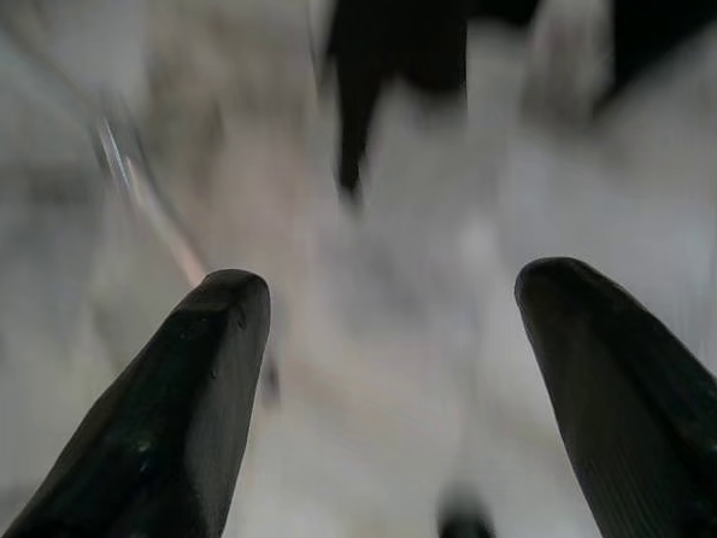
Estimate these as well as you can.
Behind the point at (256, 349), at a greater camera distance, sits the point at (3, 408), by 697 mm.
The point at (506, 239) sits 692 mm from the camera.
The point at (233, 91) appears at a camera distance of 808 mm.
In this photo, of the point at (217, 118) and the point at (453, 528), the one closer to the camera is the point at (453, 528).
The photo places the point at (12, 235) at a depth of 832 mm.
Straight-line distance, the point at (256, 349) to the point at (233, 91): 802 mm.
